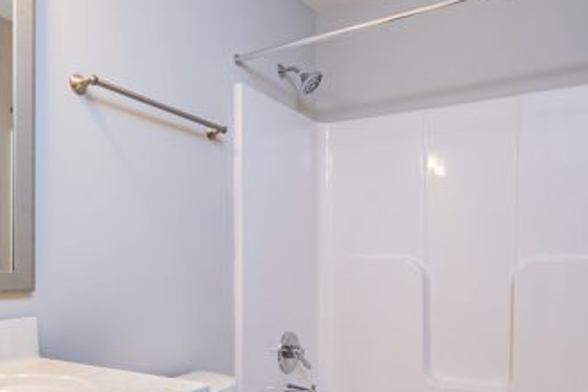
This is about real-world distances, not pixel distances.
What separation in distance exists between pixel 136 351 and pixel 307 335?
1.12 m

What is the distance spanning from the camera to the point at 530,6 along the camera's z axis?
2.40 m

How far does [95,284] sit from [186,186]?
1.67ft

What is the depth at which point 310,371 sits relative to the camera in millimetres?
2396

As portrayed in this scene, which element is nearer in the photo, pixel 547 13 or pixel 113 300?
pixel 113 300

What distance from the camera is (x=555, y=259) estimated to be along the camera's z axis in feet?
7.17

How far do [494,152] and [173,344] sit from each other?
159cm

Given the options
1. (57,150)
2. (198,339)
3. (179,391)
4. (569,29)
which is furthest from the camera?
(569,29)

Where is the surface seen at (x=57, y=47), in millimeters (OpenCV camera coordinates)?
(-628, -391, 1337)

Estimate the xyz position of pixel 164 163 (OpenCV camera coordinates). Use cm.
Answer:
(-43, -11, 167)

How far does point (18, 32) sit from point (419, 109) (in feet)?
5.96

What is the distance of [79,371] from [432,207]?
1.80 metres

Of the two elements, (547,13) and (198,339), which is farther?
(547,13)

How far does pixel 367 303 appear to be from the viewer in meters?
2.48

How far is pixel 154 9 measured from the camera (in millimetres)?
1686

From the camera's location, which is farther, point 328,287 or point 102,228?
point 328,287

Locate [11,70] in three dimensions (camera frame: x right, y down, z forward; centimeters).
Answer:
(-69, -30, 121)

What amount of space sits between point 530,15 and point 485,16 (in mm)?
176

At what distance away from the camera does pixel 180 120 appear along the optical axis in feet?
5.76

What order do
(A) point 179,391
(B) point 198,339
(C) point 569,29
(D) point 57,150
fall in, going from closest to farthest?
1. (A) point 179,391
2. (D) point 57,150
3. (B) point 198,339
4. (C) point 569,29

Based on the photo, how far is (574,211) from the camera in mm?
2186

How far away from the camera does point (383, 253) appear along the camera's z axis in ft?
8.17

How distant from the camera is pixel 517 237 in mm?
2258
